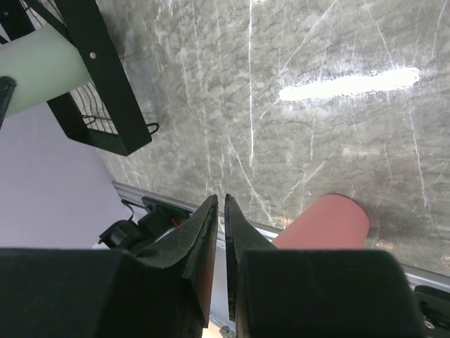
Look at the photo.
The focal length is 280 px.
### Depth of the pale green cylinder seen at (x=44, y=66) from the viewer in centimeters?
34.5 centimeters from the camera.

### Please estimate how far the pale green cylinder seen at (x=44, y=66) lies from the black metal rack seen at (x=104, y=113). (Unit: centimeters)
Somewhere around 23.7 centimeters.

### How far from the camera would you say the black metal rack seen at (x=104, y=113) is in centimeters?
Maybe 57.9 centimeters.

